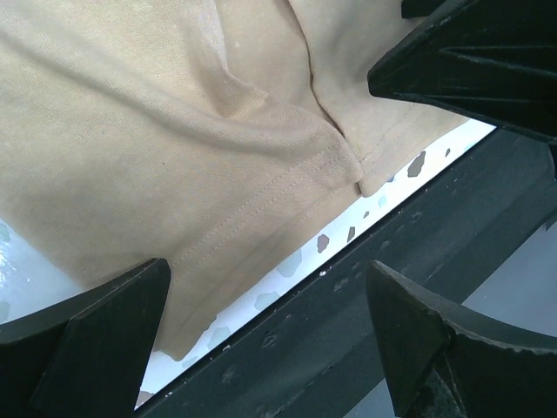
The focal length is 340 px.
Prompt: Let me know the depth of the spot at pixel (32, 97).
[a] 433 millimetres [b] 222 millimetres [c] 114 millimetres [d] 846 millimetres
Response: c

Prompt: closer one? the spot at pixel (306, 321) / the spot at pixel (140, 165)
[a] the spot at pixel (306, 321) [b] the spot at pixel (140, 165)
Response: b

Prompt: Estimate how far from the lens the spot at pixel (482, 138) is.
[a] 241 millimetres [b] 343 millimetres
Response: a

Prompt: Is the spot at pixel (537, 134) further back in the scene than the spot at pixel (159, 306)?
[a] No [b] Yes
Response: a

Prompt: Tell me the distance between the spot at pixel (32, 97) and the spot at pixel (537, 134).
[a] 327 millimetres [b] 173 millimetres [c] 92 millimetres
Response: b

